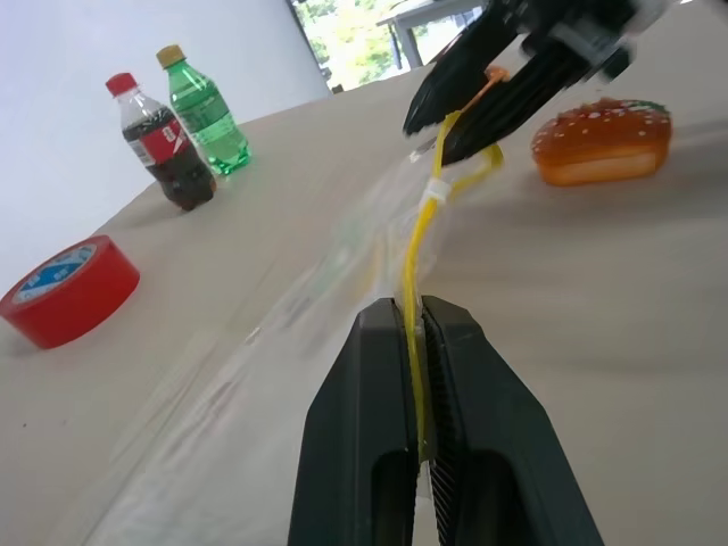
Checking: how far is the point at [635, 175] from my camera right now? 25.7 centimeters
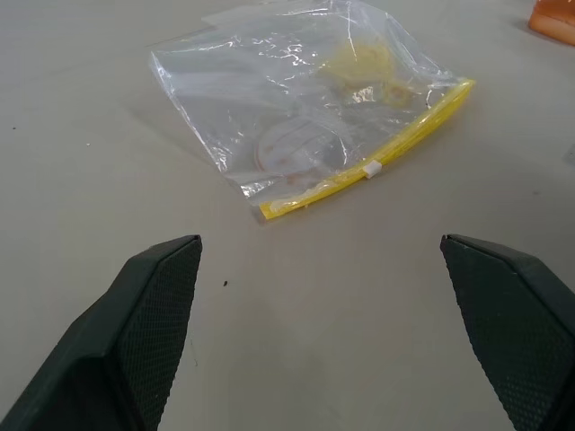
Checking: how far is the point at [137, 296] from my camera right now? 6.5 centimeters
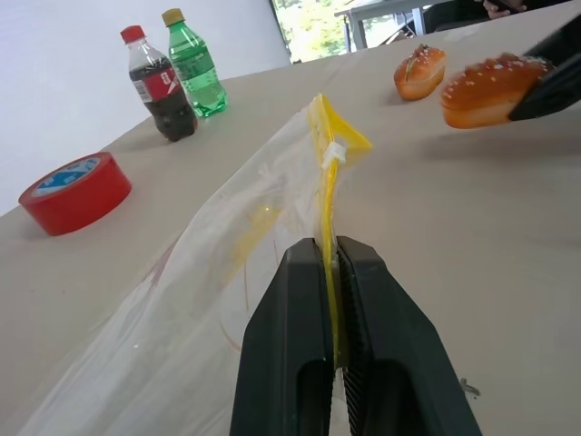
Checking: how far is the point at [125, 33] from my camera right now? 46.9 centimeters
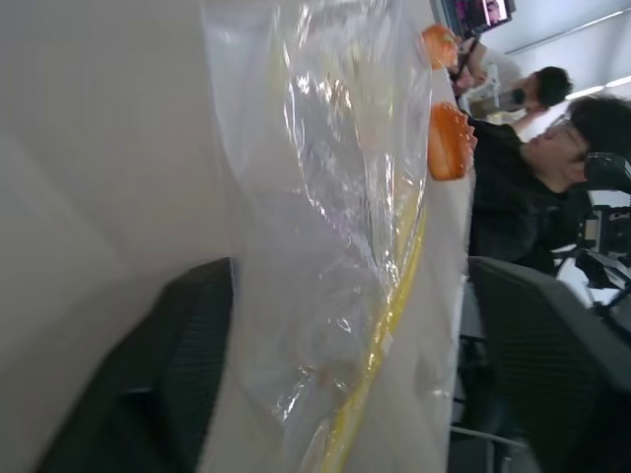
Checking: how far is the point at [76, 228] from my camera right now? 7.5 centimeters
